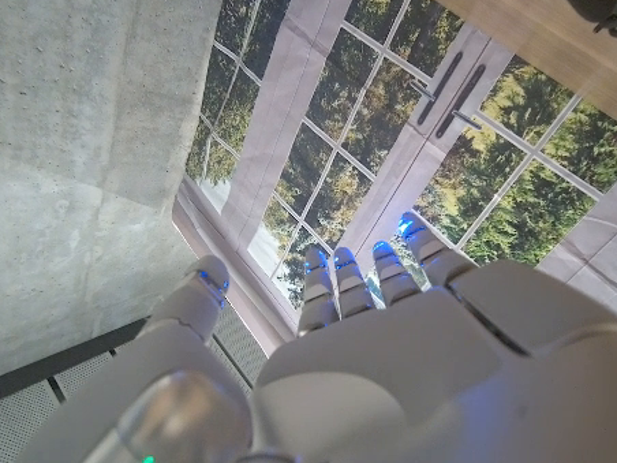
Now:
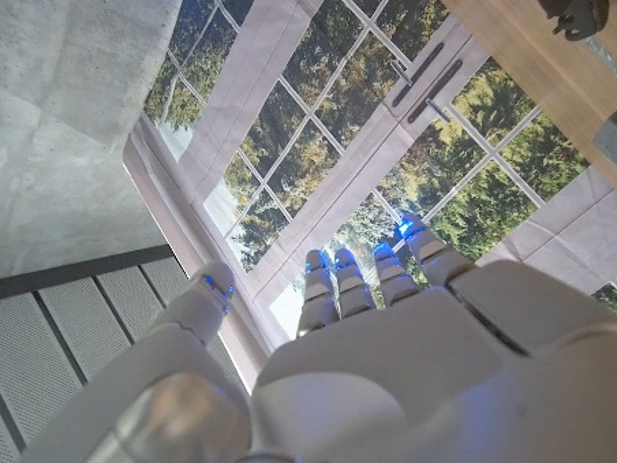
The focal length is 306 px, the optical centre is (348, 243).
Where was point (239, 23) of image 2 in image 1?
[260, 77]
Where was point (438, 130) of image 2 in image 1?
[470, 139]
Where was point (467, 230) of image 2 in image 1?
[518, 236]
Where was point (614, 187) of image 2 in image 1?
out of view
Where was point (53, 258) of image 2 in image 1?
[124, 317]
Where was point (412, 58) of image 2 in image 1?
[432, 73]
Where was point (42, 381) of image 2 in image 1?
hidden
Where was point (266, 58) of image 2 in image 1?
[289, 103]
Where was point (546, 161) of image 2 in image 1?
[597, 150]
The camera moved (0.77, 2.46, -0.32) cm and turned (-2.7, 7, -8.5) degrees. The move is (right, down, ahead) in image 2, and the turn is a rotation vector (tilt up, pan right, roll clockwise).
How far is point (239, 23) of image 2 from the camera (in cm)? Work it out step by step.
In image 1: (260, 77)
Lens distortion: small, but non-square pixels can throw off triangulation
Depth by eye ~ 71.3 cm
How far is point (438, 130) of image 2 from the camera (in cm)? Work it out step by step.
In image 1: (470, 139)
Lens distortion: small, but non-square pixels can throw off triangulation
Depth by eye ~ 55.4 cm
